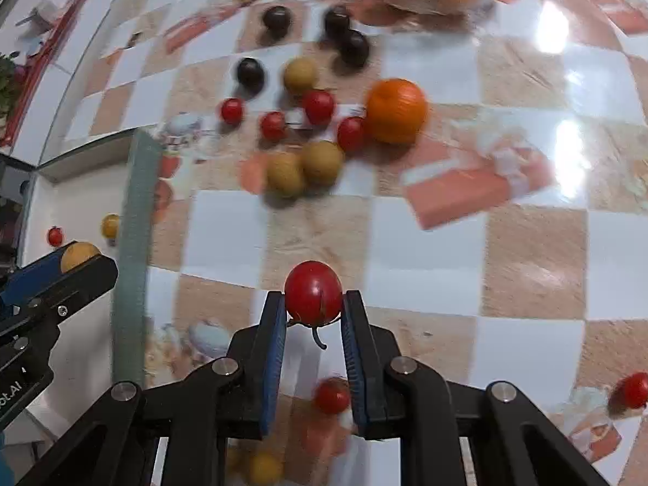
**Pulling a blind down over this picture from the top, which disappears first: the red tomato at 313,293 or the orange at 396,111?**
the orange

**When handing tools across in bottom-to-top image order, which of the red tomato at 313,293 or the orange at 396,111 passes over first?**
the red tomato

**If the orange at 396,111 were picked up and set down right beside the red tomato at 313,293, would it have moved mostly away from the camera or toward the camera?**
toward the camera

